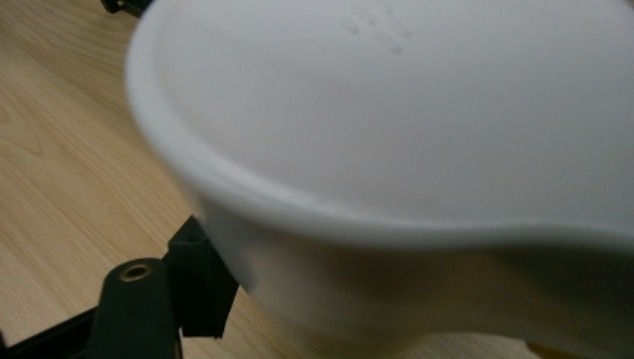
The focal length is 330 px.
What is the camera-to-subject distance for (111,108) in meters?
0.224

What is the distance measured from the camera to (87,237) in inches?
6.61

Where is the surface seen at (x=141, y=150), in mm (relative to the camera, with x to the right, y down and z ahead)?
(-109, -18, 201)

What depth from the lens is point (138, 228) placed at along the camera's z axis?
17.0 cm

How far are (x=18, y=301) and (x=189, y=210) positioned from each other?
0.276 ft

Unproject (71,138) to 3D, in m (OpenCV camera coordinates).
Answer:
(-0.159, -0.027, 0.210)

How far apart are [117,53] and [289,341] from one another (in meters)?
0.260

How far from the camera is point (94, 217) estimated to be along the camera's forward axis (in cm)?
17.5

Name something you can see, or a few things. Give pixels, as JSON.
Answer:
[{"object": "smooth white lid", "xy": [419, 127]}]

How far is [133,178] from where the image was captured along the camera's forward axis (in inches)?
7.42

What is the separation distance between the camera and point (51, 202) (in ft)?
0.595

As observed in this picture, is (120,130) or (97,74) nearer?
(120,130)

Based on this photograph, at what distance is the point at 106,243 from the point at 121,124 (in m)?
0.087

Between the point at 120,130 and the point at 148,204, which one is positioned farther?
the point at 120,130

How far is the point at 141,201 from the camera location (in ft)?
0.588

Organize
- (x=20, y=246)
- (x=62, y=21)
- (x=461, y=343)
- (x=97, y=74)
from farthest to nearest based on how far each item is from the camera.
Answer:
1. (x=62, y=21)
2. (x=97, y=74)
3. (x=20, y=246)
4. (x=461, y=343)

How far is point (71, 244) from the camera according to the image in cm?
16.6

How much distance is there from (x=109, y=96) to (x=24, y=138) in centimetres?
5.8
